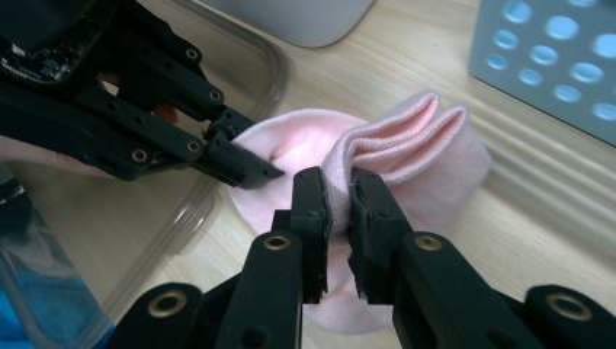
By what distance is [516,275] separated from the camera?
0.135 m

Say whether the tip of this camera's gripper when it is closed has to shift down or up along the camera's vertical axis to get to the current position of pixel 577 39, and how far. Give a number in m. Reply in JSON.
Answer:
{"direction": "up", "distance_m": 0.051}

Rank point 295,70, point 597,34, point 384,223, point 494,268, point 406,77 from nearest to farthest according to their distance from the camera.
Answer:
point 384,223, point 597,34, point 494,268, point 406,77, point 295,70

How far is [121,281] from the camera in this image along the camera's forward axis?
0.191 metres

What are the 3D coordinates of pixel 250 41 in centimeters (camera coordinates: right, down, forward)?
(-3.8, -8.8, 21.0)

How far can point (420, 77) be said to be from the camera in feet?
0.564

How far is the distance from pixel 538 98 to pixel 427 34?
6.8cm

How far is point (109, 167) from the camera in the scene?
0.122 m

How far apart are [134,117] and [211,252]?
89 millimetres

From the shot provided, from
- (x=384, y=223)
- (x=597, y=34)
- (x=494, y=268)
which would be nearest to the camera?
(x=384, y=223)

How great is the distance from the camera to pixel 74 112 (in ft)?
0.352

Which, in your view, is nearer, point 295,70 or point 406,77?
point 406,77

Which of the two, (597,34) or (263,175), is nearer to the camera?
(597,34)

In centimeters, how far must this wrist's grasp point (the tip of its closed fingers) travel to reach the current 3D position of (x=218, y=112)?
7.6

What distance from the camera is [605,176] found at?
13.5cm

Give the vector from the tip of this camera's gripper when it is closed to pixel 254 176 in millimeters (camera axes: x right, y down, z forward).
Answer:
(-33, -5, 35)

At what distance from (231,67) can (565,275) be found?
21.1cm

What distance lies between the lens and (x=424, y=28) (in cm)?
17.9

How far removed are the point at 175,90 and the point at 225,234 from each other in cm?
8.2

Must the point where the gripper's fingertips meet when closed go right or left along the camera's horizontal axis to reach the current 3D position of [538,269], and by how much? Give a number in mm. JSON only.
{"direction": "right", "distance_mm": 89}

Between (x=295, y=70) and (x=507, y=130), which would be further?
(x=295, y=70)

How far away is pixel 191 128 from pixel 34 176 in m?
0.142

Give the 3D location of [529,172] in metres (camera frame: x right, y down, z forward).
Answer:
(0.102, -0.001, 0.144)

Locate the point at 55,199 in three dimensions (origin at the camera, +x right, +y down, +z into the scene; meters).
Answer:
(-0.182, 0.019, 0.227)

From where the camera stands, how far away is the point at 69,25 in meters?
0.099

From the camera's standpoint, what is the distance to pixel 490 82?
15.5 centimetres

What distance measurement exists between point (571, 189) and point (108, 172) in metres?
0.196
